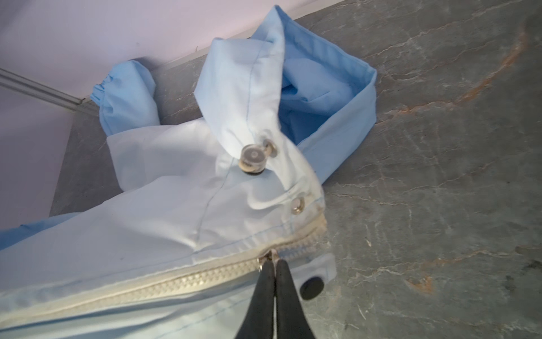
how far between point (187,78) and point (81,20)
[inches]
approximately 7.7 inches
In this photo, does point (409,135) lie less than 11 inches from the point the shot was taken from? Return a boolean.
true
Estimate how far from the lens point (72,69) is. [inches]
approximately 17.9 inches
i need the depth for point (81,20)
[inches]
approximately 13.0 inches
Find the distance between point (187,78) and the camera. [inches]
approximately 13.8 inches
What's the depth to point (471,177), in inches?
approximately 6.3 inches
